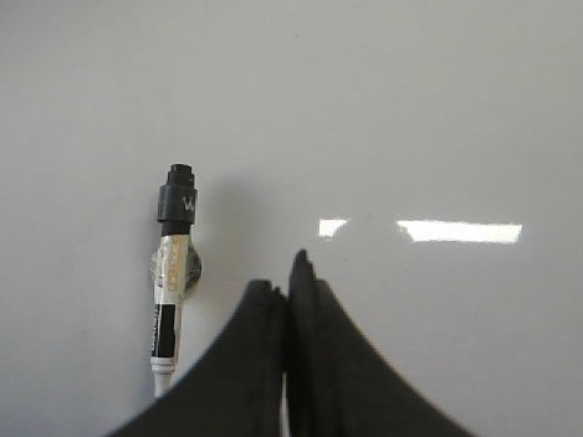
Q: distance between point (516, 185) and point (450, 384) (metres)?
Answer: About 0.128 metres.
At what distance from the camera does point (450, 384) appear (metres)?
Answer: Point (450, 384) sits about 0.367 metres away.
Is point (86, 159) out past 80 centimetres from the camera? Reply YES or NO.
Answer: NO.
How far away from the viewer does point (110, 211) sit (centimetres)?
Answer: Point (110, 211) sits about 37.2 centimetres away.
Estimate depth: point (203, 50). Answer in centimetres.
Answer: Somewhere near 38.5 centimetres.
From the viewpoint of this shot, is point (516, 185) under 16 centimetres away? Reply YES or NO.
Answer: NO.
